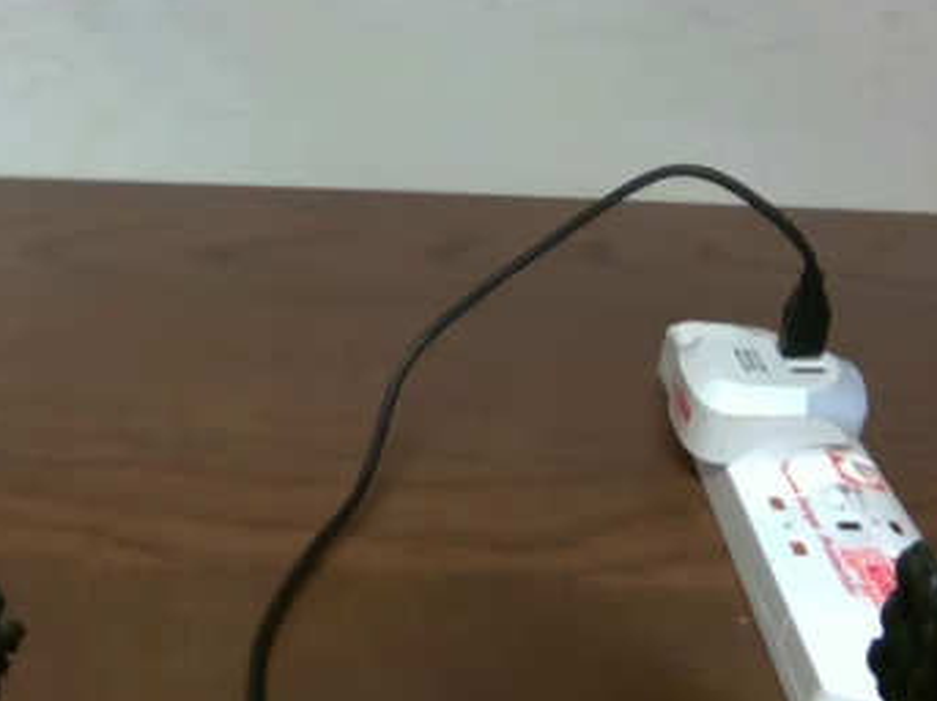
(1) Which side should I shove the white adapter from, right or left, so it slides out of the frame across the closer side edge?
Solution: left
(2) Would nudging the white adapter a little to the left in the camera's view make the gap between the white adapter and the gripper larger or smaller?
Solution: smaller
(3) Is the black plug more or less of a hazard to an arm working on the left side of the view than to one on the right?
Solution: less
